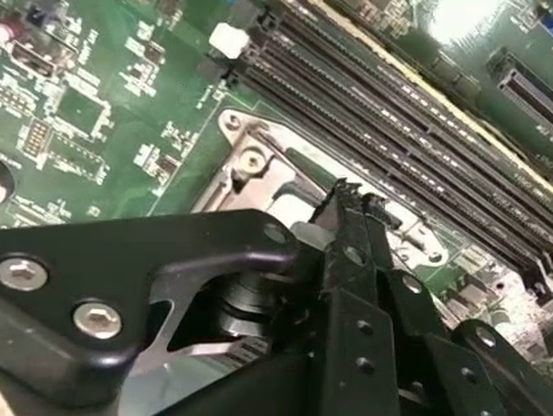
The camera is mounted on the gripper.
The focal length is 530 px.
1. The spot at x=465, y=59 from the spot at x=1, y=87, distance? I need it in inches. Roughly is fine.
About 6 in.
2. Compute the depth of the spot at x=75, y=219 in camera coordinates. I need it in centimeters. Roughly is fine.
I'd say 22 cm.
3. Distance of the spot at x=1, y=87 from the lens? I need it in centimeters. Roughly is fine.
It's 19 cm away.
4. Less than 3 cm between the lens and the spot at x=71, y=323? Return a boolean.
False
